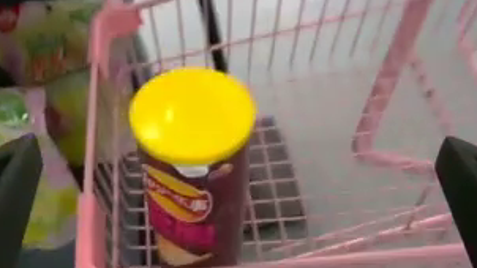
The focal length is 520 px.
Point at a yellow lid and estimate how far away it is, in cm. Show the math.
Location: (193, 104)
Edge pixels: (130, 116), (255, 116)
Apparent size = 255 − 130 = 125 px
Actual size ≈ 6.7 cm
Distance = focal length × actual size ÷ apparent size = 520 × 6.7 ÷ 125 = 27.9 cm
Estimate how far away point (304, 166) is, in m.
1.242
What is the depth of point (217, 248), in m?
0.353
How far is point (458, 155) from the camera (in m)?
0.116
